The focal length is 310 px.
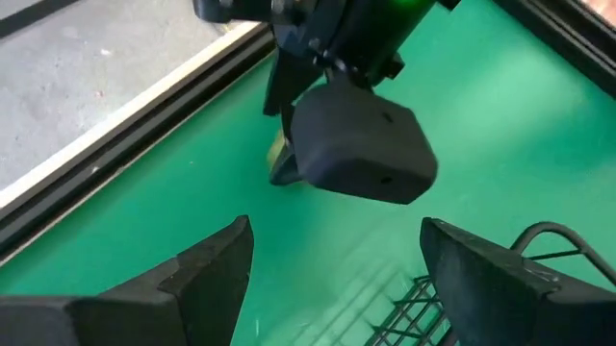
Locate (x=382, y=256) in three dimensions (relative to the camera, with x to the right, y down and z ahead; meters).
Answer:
(0.060, 0.067, 0.262)

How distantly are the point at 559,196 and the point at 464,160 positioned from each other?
0.11m

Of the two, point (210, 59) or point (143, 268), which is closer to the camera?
point (143, 268)

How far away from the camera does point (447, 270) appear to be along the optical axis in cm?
8.9

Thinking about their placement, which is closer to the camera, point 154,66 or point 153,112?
point 153,112

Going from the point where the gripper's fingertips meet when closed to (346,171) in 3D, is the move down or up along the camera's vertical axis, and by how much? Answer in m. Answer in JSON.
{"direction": "up", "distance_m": 0.021}

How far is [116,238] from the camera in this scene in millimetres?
231

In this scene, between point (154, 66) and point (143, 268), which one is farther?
point (154, 66)

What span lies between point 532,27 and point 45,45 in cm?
148.3

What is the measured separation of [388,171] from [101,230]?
0.728 ft

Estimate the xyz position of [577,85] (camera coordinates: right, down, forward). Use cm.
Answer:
(31.6, -10.8, 36.5)

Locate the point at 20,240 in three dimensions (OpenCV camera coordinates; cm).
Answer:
(-20.3, 4.5, 21.6)

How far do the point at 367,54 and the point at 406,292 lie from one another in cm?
19.3

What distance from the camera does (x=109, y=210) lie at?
0.772ft

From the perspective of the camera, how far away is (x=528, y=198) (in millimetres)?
305

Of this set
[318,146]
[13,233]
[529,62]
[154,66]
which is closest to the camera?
[318,146]

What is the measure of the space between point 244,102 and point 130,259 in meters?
0.16

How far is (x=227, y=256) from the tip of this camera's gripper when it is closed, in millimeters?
43

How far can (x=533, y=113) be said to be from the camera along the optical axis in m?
0.34

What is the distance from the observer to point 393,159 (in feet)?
0.38

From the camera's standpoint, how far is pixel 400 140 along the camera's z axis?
0.386 ft

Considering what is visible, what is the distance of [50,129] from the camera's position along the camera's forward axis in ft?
3.42

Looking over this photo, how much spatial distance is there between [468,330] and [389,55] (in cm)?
13.2

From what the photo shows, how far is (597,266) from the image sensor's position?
152 mm

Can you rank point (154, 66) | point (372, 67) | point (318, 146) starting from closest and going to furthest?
point (318, 146)
point (372, 67)
point (154, 66)

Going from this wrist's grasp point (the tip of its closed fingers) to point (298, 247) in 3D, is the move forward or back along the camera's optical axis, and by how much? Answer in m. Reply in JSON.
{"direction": "forward", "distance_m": 0.143}

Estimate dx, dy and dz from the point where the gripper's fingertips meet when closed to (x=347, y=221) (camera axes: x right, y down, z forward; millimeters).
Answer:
(22, 20, 156)
